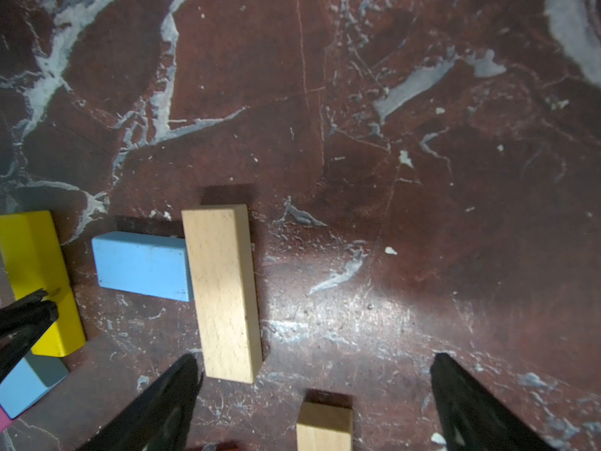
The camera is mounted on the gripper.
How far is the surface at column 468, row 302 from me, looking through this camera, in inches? about 4.5in
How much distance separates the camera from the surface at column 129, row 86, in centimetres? about 13.9cm
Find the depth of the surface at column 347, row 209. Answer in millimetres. about 121mm
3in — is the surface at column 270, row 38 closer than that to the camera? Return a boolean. false
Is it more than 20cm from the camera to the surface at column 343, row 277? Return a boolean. false
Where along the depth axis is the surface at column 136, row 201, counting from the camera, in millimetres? about 154mm
